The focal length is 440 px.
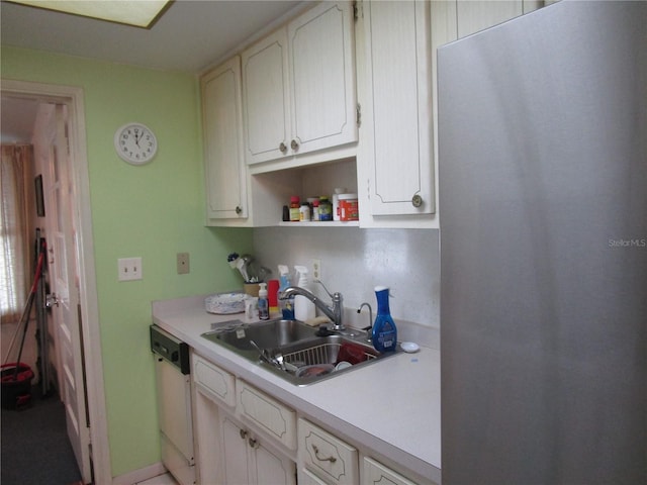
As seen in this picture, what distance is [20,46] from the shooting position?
6.40ft

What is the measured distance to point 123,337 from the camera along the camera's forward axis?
226 cm

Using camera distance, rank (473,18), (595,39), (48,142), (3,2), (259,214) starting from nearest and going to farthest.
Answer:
(595,39) → (473,18) → (3,2) → (259,214) → (48,142)

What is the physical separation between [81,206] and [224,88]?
898 mm

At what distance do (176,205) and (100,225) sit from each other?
1.28 ft

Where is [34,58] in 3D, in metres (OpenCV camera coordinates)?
(-1.30, -0.83, 1.99)

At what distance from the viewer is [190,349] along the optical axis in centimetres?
195

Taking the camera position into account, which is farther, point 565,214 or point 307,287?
point 307,287

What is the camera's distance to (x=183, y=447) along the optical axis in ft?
6.78

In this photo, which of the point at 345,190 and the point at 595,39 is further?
the point at 345,190

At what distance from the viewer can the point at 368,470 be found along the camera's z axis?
41.1 inches

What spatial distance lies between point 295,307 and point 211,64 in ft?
4.29

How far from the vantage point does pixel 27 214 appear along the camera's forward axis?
149 inches

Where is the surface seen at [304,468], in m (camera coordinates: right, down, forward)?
(-0.05, 0.64, 1.25)

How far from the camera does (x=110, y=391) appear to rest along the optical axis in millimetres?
2229

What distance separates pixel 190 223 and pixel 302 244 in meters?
0.66

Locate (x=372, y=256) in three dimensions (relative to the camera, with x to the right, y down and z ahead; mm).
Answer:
(206, 57, 1854)

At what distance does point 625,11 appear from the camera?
506 millimetres

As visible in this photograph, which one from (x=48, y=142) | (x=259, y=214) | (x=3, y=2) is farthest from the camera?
(x=48, y=142)

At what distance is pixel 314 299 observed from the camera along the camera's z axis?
6.29ft

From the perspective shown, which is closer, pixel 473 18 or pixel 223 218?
pixel 473 18

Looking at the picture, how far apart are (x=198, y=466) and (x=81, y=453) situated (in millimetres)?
774

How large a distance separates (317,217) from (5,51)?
1.55 m
